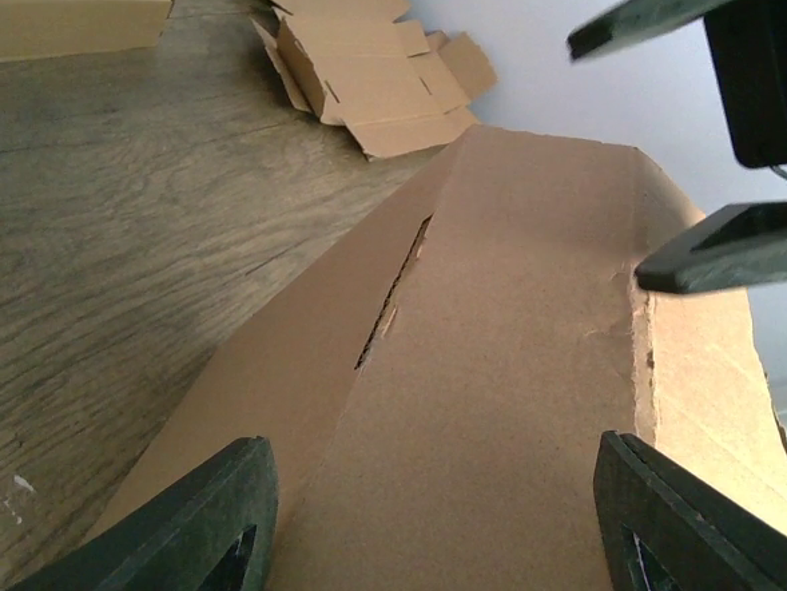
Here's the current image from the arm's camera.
Please report the left/right offset of the box at pixel (x=82, y=0) from the gripper. Tell me briefly.

Roughly 23.9 centimetres left.

Are my fingertips within 5 centimetres of the cardboard at pixel (x=434, y=381)? True or false?

True.

If the end effector travels 46 centimetres straight along where it's pointed, does it stop short of the box at pixel (x=82, y=0)? True or false?

False.

Seen from my wrist camera, is the box at pixel (x=82, y=0) above or below my line, and how far? Answer in a sentence.

Shift 9.3 centimetres up to line up.

